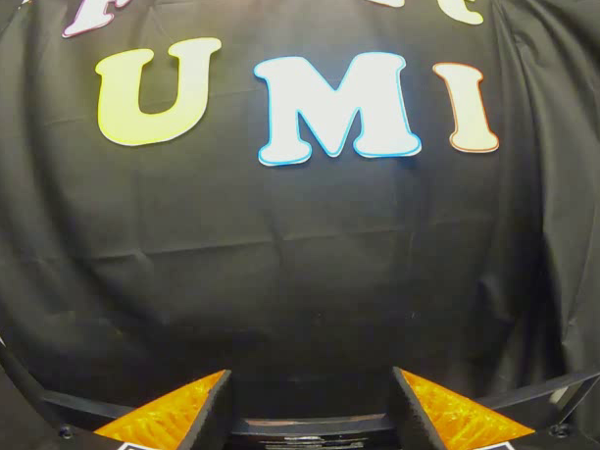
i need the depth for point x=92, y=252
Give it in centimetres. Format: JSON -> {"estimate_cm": 67.0}
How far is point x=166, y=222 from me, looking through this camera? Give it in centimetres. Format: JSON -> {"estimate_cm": 69.2}
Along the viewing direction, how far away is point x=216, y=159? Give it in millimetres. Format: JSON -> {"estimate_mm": 696}
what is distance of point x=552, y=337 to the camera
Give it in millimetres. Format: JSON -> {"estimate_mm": 588}
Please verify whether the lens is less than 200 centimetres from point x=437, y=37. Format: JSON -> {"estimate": true}
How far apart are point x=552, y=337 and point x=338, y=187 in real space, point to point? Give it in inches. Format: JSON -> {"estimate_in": 28.0}
